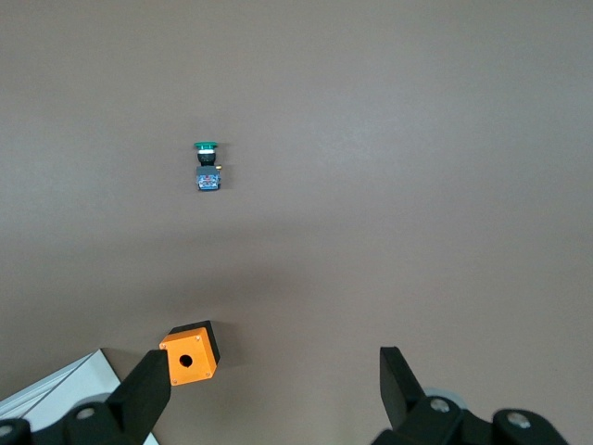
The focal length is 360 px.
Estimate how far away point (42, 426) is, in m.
0.474
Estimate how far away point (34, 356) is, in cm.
65.6
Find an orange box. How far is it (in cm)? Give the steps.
Position in the image: (190, 343)
Edges: (182, 326), (198, 380)
Span in the image = √((198 - 182)² + (380 - 326)²) = 56 px
Physical span ≈ 9.4 cm
Distance from the camera = focal length × physical span / span in the image = 360 × 9.4 / 56 = 60.4 cm
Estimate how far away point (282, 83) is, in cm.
59.2
